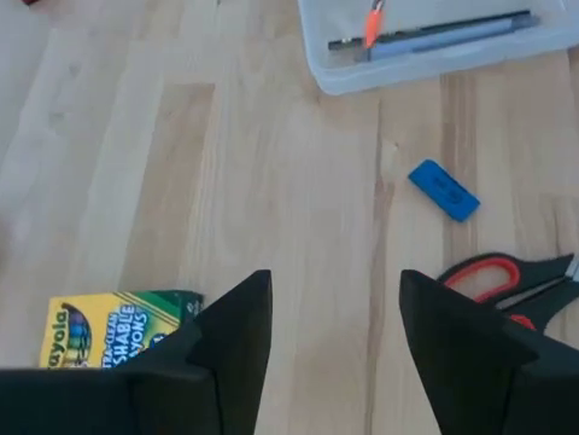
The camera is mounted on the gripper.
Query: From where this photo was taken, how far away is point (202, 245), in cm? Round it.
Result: It's 29 centimeters away.
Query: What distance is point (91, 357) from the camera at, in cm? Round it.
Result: Its depth is about 25 centimeters.
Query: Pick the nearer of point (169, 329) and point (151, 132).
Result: Point (169, 329) is nearer the lens.
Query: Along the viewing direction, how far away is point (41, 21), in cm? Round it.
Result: 40 centimeters, roughly.
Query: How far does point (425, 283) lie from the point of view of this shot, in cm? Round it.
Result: Roughly 9 centimeters from the viewpoint.
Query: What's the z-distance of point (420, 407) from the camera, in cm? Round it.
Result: About 23 centimeters from the camera.
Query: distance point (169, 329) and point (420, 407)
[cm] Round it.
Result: approx 16 centimeters
